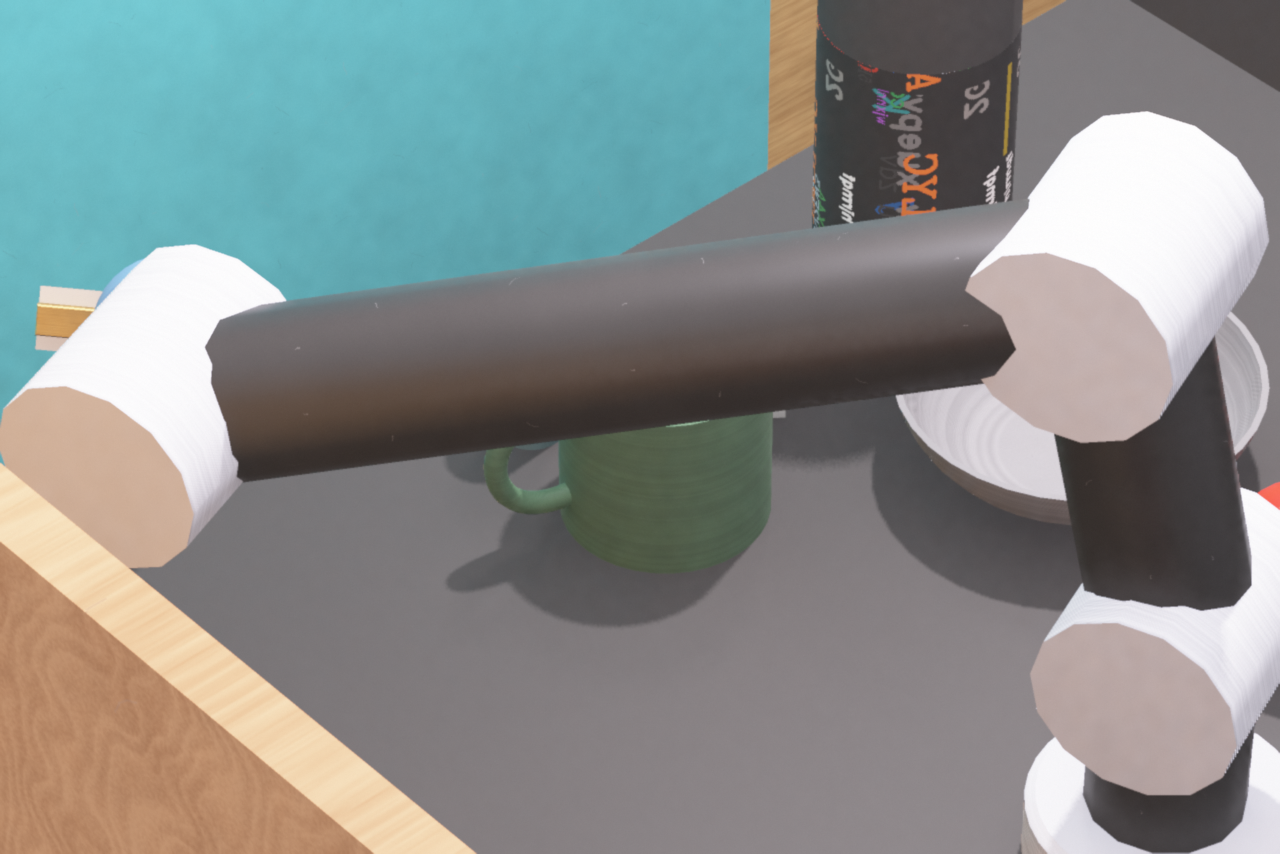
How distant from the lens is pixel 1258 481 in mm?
2223

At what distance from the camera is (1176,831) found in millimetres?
1999

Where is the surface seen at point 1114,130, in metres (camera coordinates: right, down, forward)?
(0.173, -0.108, 1.884)

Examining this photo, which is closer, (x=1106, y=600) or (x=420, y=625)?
(x=1106, y=600)

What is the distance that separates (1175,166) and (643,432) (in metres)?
0.341

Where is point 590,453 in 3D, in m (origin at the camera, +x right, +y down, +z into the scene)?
(-0.021, 0.011, 2.153)

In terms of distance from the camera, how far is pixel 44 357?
2.482m

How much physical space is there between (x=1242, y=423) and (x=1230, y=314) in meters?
0.056

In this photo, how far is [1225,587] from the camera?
1931 millimetres

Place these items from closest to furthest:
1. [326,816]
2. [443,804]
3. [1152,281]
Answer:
[326,816] < [1152,281] < [443,804]

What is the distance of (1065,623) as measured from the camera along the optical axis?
6.369 ft

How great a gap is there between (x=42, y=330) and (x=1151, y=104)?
60.4 cm

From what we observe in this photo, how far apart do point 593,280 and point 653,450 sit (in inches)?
10.26

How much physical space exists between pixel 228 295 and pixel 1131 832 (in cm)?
41.0

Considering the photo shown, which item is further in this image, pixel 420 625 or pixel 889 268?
pixel 420 625

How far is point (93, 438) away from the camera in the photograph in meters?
1.882

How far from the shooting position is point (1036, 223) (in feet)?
6.060

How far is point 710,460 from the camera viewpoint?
2144 mm

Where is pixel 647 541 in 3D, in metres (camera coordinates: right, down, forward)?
(0.003, 0.048, 2.169)

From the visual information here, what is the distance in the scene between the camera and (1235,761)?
6.521 ft

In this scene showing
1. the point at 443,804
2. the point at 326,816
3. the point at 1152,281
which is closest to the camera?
the point at 326,816

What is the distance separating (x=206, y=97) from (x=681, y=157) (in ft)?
1.196

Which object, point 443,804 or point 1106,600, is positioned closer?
point 1106,600
